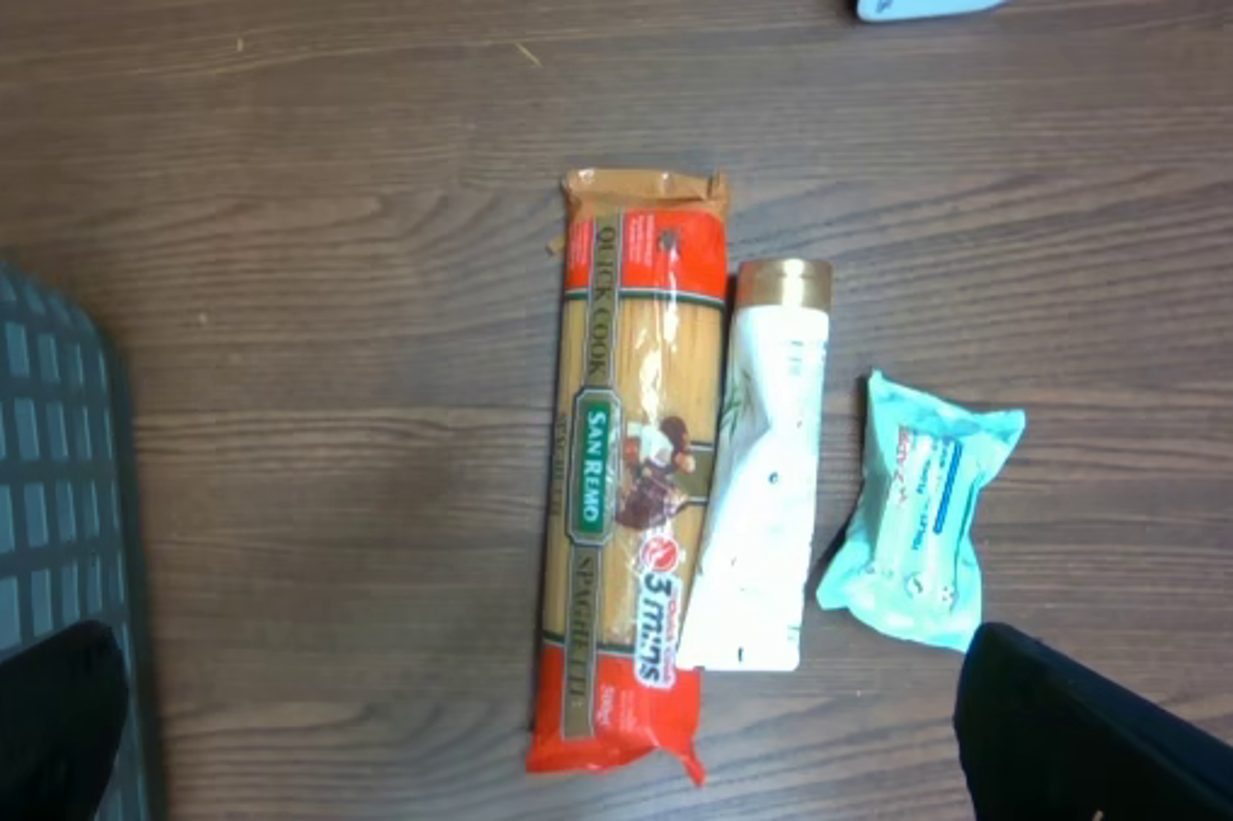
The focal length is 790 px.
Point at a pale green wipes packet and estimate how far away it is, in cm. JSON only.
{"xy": [904, 580], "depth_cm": 39.5}
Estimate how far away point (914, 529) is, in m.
0.394
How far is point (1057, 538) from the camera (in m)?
0.421
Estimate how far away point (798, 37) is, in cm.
45.1
